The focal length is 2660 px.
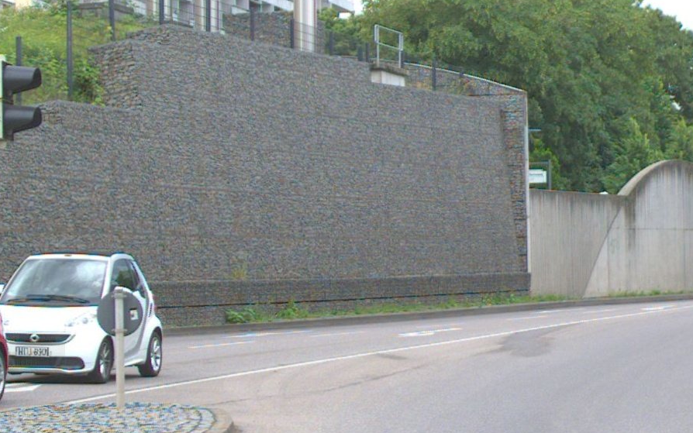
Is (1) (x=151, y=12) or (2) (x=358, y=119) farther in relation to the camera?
(2) (x=358, y=119)

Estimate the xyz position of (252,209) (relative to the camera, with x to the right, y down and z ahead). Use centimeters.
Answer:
(-201, -15, 5711)

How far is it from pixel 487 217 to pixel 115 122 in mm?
22192

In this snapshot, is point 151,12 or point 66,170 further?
point 151,12

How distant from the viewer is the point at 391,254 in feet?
212

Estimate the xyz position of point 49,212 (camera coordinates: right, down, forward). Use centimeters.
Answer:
(-532, -6, 4789)

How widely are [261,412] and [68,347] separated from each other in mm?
6734

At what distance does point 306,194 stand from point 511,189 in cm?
1498

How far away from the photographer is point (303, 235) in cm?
5973

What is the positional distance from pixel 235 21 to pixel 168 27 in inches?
338

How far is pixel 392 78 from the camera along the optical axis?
6663 cm

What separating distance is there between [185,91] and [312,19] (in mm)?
19112

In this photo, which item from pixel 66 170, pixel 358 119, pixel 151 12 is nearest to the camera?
pixel 66 170

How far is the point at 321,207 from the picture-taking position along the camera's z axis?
2397 inches

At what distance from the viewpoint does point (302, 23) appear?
2900 inches

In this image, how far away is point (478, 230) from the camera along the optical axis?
2793 inches

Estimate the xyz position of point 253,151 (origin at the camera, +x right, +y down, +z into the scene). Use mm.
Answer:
(-1995, -1403, 57666)

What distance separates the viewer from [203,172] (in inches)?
2158

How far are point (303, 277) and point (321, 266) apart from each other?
1777 mm

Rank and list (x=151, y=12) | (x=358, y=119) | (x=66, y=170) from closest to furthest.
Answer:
(x=66, y=170)
(x=151, y=12)
(x=358, y=119)

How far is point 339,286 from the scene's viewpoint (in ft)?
199

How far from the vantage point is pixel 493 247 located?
72.0 meters
